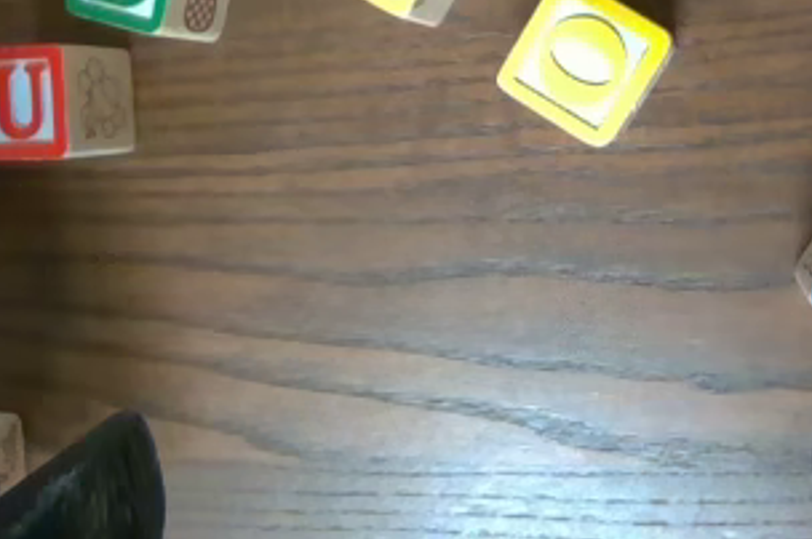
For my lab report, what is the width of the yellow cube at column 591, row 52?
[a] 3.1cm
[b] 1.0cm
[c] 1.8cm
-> a
